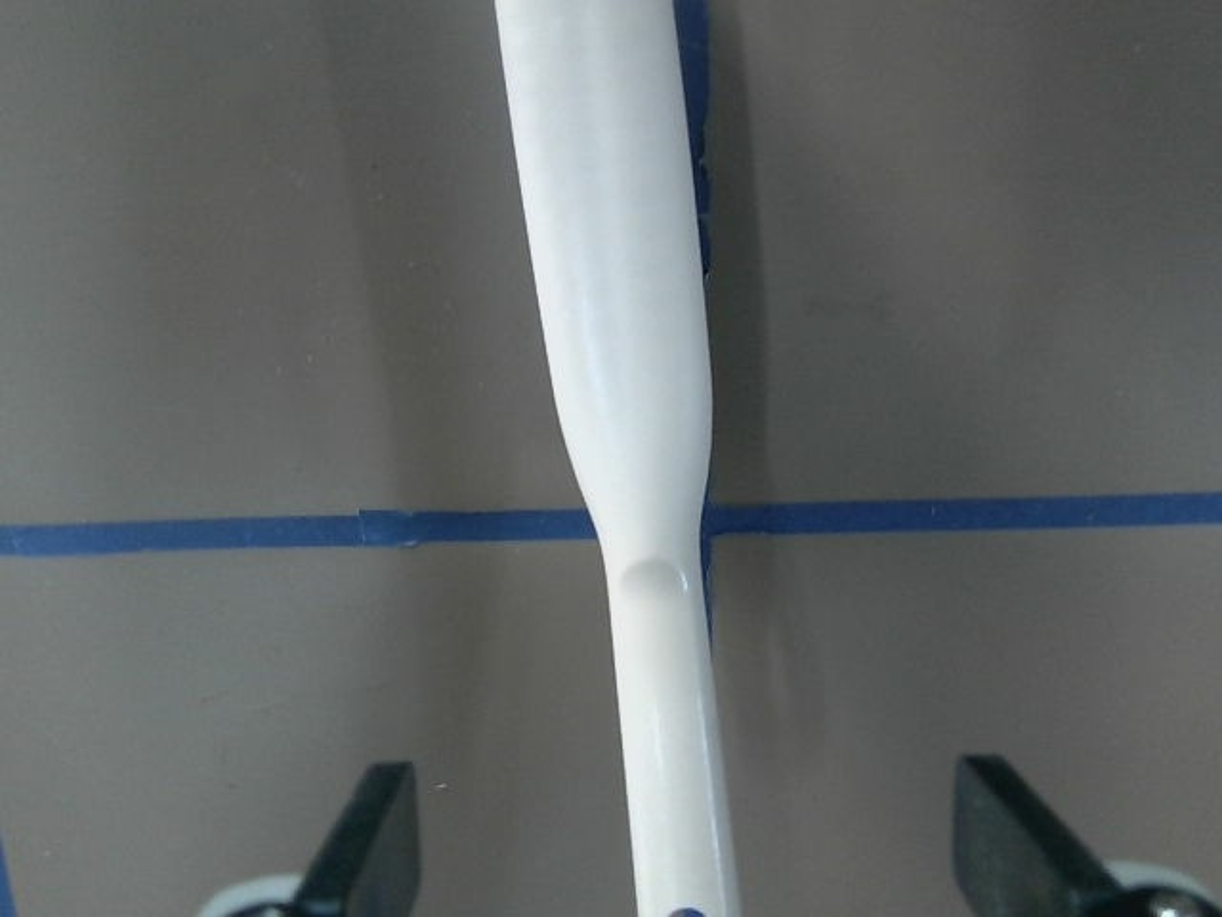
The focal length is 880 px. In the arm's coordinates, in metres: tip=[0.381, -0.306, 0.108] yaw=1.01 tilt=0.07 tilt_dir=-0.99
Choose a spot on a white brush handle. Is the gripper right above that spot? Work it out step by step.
White brush handle: at (592, 65)
Going straight down, the gripper lands at: (674, 691)
Gap right in the picture ≈ -0.017 m
Gap up in the picture ≈ 0.137 m
Picture right, in the arm's axes = (cos(yaw), sin(yaw)) = (cos(1.01), sin(1.01)) = (0.532, 0.847)
Picture up, in the arm's axes = (-sin(yaw), cos(yaw)) = (-0.847, 0.532)
Move = gap right × picture right + gap up × picture up = -0.017 × (0.532, 0.847) + 0.137 × (-0.847, 0.532) = (-0.125, 0.058) m
Goal = tip + move = (0.381, -0.306) + (-0.125, 0.058) = (0.256, -0.248) m
Length of the move = √((-0.125)² + 0.058²) = 0.138 m
Lined up (within 0.02 m)? 0.138 ≥ 0.02, so no
